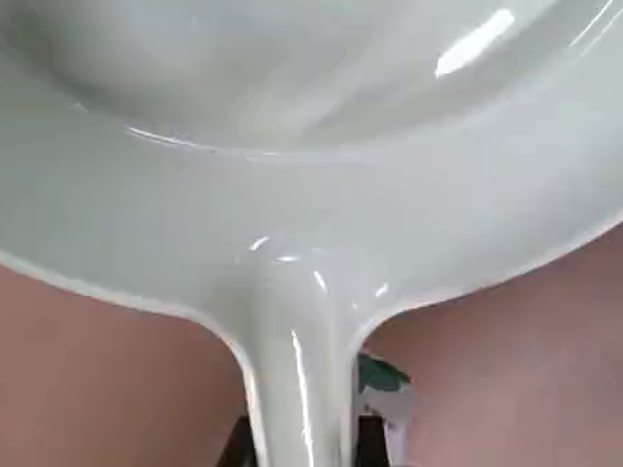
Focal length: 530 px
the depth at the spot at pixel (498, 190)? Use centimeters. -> I'd say 14.4 cm.
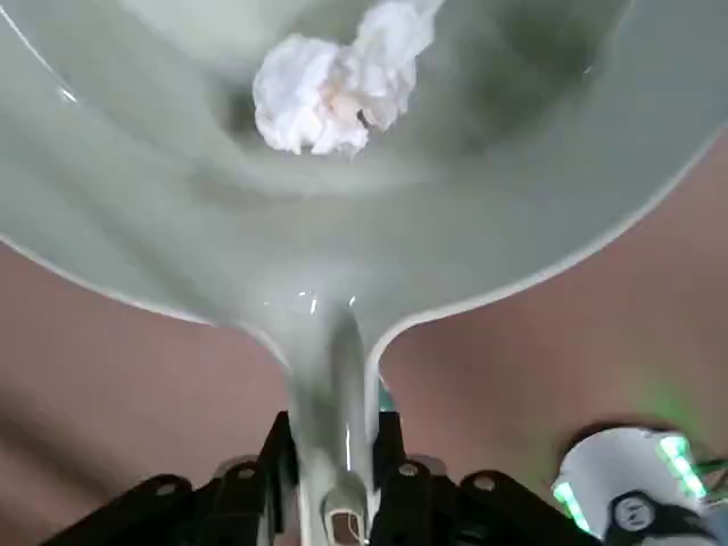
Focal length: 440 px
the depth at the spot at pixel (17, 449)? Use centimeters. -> I'd say 69.0 cm.
